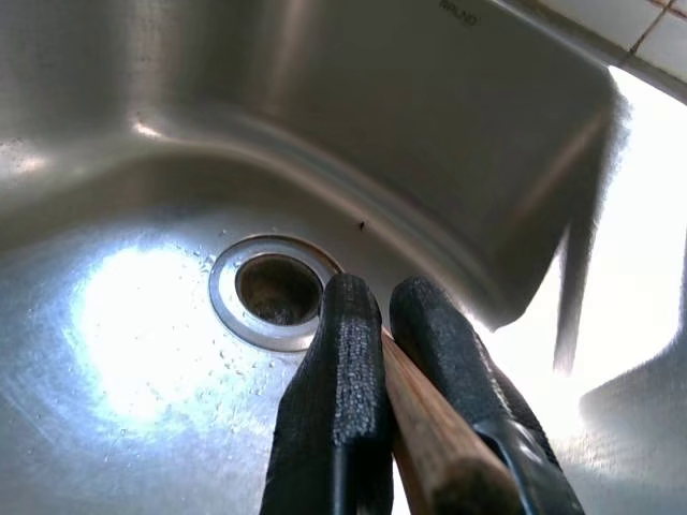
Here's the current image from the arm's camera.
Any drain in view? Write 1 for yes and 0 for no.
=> 1
